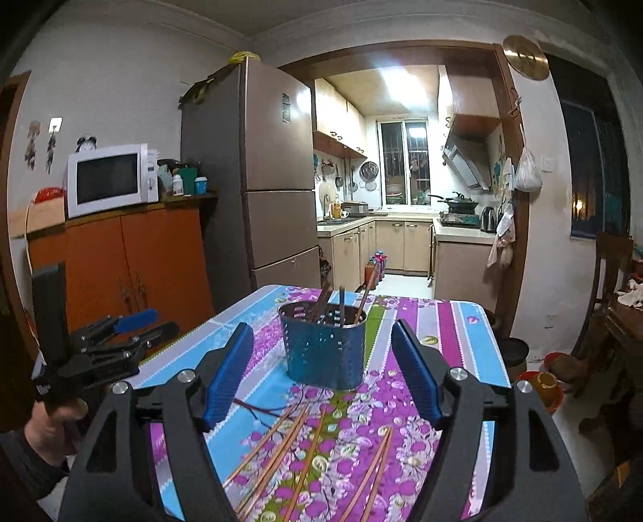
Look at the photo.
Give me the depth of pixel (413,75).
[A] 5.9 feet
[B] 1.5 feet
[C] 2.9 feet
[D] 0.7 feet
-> [A]
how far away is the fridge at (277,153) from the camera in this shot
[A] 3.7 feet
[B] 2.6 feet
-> [A]
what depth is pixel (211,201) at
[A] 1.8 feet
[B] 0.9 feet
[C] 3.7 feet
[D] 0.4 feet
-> [C]
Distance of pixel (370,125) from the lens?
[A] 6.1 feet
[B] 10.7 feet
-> [B]
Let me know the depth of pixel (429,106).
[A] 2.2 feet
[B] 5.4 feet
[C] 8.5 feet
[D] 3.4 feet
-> [C]
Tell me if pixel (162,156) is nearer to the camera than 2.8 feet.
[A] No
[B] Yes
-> [A]
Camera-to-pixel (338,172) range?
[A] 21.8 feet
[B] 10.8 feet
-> [B]
